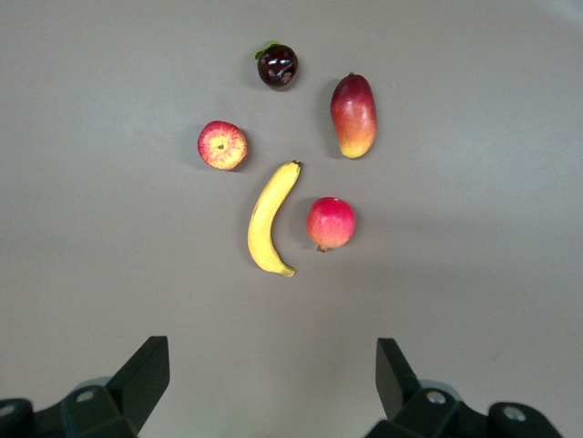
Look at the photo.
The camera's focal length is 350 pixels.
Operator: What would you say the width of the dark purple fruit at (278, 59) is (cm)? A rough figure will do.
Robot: 6 centimetres
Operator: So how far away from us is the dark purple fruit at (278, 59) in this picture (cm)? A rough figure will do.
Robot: 51 centimetres
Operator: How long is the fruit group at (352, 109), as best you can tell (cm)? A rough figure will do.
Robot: 12 centimetres
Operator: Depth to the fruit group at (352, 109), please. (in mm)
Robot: 515 millimetres
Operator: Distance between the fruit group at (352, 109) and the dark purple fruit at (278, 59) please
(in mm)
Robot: 130 millimetres
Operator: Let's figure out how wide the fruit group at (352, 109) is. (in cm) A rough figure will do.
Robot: 6 centimetres
